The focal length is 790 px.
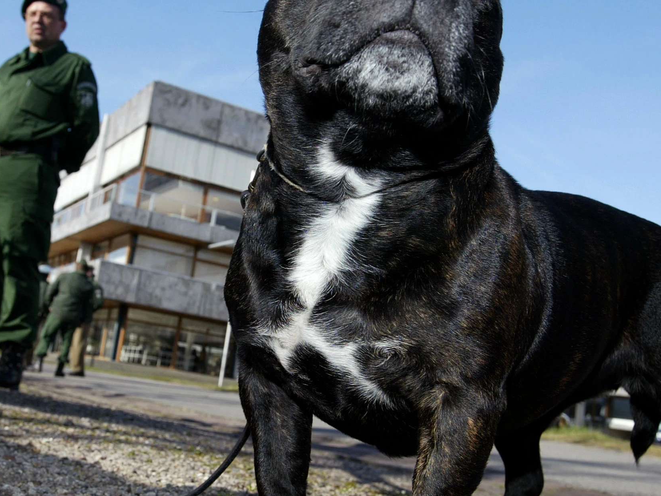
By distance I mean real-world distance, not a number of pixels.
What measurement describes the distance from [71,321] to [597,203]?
448 inches

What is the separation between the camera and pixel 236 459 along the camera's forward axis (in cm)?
449

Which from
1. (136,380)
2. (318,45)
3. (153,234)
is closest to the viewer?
(318,45)

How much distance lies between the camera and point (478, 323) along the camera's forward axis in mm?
2090

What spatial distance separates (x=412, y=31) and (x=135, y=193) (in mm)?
36053

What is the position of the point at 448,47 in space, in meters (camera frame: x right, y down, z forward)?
(0.31, -0.52, 2.05)

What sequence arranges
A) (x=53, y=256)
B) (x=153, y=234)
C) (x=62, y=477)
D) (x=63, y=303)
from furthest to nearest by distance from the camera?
(x=53, y=256)
(x=153, y=234)
(x=63, y=303)
(x=62, y=477)

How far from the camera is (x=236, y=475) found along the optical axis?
12.6 feet

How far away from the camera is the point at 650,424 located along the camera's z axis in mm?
3217

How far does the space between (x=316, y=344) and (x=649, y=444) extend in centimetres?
192

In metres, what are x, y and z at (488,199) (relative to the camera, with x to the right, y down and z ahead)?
(0.46, -0.14, 2.32)

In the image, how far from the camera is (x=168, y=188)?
37.8 metres

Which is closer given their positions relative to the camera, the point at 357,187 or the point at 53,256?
the point at 357,187

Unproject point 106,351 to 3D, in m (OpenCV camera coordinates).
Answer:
(-10.23, 4.71, 35.89)

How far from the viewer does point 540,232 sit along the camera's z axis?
263 centimetres

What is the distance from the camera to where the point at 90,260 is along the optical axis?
39.3 meters

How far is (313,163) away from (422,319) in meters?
0.58

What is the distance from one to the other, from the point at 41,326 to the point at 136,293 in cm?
1544

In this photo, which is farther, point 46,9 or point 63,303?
point 63,303

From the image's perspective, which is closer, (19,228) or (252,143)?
(19,228)

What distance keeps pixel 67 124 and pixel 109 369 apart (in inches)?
914

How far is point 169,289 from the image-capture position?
35531mm

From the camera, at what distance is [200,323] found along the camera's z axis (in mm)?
36943
